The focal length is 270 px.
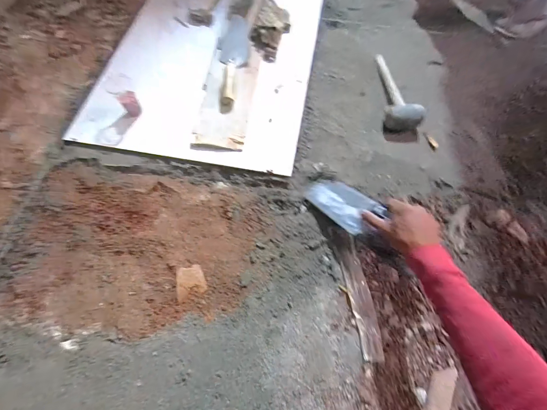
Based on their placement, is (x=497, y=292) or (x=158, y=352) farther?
(x=497, y=292)

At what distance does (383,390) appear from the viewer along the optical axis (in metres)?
0.515

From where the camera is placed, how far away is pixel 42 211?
644 mm

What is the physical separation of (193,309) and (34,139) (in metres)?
0.643

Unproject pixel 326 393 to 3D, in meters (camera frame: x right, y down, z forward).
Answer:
(0.101, 0.359, 0.513)

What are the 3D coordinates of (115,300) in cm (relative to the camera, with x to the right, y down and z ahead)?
(-33.1, 20.1, 56.4)

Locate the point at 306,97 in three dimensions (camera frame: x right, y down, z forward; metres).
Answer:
(0.096, -0.312, 0.781)

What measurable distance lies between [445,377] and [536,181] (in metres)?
0.509

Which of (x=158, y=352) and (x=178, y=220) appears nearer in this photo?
(x=158, y=352)

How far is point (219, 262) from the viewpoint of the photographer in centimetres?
60.4

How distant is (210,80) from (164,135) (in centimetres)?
21.3

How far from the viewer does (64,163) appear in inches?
26.98

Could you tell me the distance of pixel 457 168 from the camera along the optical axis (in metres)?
0.696

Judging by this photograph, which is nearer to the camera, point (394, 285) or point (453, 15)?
point (394, 285)

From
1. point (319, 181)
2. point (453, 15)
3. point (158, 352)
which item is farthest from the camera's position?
point (453, 15)

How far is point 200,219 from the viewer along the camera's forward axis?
0.643m

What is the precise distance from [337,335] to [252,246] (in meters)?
0.256

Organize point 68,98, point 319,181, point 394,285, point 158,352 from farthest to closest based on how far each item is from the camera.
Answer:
point 68,98
point 319,181
point 394,285
point 158,352

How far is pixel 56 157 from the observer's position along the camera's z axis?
685 millimetres

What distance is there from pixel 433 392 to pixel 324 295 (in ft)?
0.873

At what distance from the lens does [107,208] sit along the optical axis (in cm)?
65.3

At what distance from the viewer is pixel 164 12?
87.4 centimetres

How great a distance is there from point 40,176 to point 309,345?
29.44 inches
